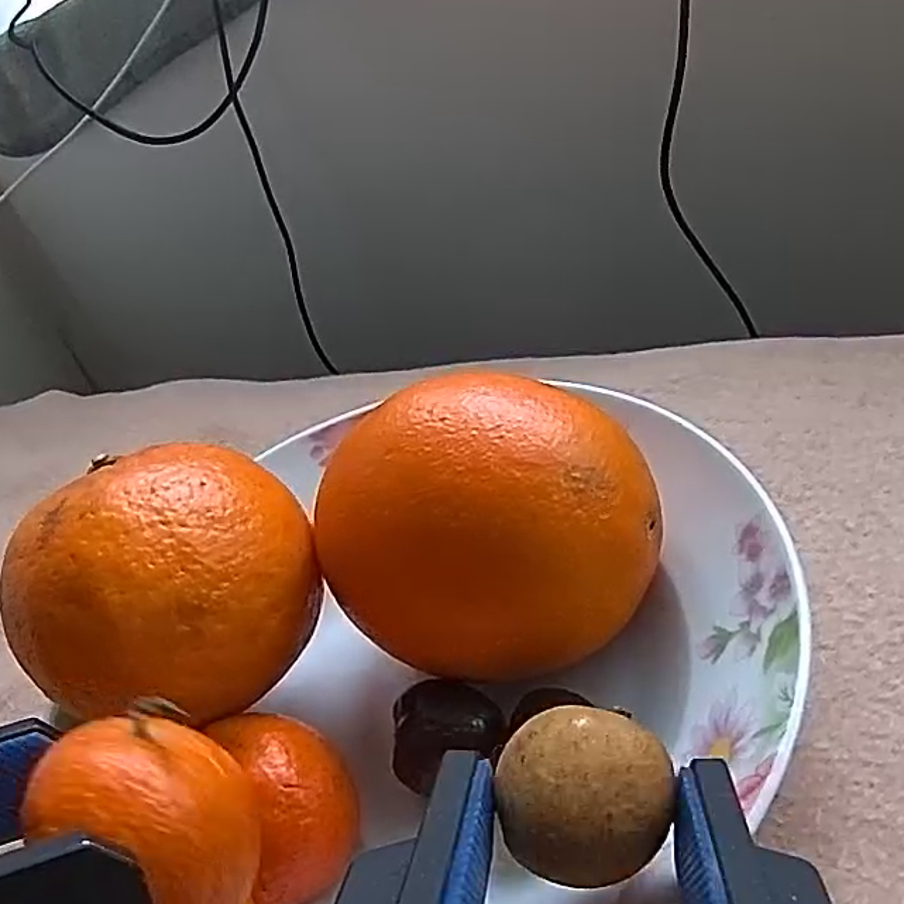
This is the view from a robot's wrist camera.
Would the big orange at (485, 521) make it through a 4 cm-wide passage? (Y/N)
N

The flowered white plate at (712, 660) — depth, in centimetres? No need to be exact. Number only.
16

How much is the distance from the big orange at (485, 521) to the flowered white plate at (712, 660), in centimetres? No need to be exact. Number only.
5

